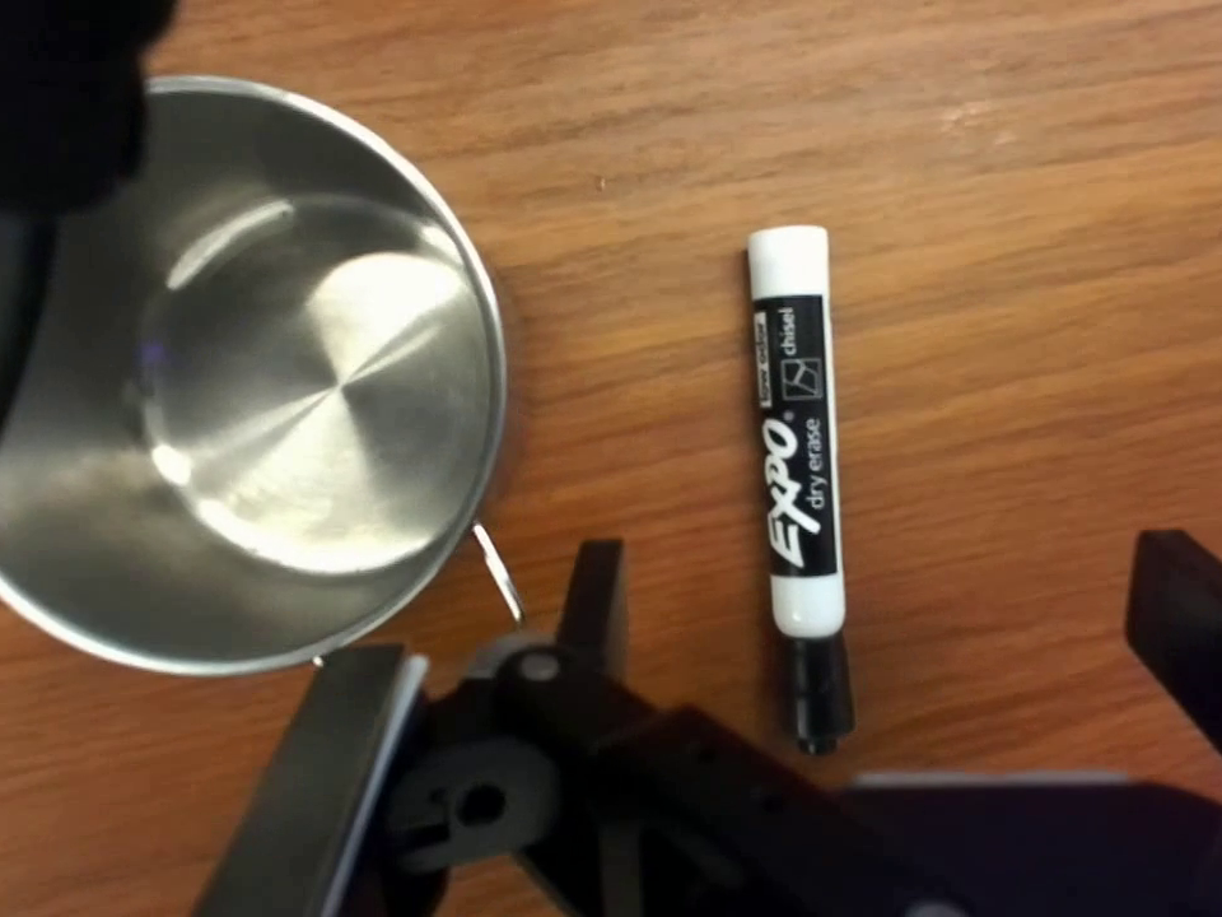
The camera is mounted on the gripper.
**Along whichever side is longest, how long is the black-and-white cylindrical marker?**
Approximately 5.1 inches.

**Any idea how wide the black-and-white cylindrical marker is?**
Approximately 0.7 inches.

**What's the distance to the black-and-white cylindrical marker from the camera position?**
Approximately 8.7 inches.

